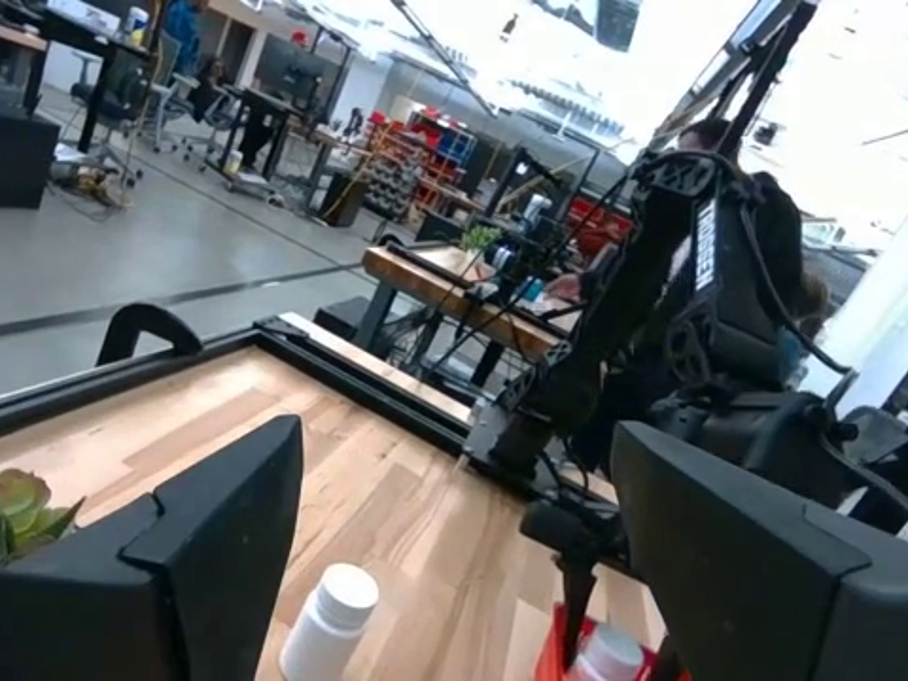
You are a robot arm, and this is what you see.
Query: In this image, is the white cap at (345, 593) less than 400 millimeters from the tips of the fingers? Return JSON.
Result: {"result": true}
